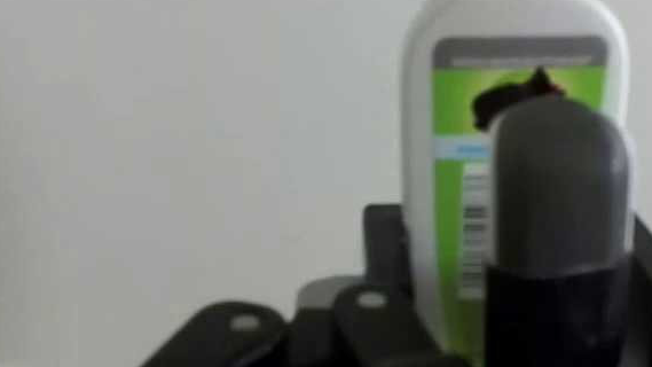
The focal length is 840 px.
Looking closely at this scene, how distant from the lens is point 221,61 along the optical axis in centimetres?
23.8

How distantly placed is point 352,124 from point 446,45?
0.108 meters

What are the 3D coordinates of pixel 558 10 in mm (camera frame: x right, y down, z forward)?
(38, -28, 137)

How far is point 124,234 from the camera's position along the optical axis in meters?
0.257

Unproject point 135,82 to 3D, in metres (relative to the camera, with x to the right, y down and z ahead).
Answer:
(-0.054, -0.029, 0.240)

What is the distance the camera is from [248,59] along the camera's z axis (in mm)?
238

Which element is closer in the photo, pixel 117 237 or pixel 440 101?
pixel 440 101

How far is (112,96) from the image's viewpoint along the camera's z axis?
0.794ft

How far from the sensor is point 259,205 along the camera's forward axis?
0.254 m

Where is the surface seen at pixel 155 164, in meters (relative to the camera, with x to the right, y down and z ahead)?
(-0.050, -0.006, 0.249)

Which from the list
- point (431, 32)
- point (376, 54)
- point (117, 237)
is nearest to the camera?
point (431, 32)

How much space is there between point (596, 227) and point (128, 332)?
7.48 inches

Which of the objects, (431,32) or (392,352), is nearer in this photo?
(392,352)

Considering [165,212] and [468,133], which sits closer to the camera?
[468,133]

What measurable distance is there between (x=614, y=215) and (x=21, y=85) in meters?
0.181

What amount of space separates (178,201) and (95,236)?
0.028 meters

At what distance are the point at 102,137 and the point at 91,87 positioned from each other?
0.049ft

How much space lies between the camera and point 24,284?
0.864 feet

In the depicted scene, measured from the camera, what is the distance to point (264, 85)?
0.241 m

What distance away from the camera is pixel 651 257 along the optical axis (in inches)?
5.53

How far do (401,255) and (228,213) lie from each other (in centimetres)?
11.9

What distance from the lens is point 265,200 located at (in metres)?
0.253

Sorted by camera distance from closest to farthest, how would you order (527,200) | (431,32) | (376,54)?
(527,200) < (431,32) < (376,54)
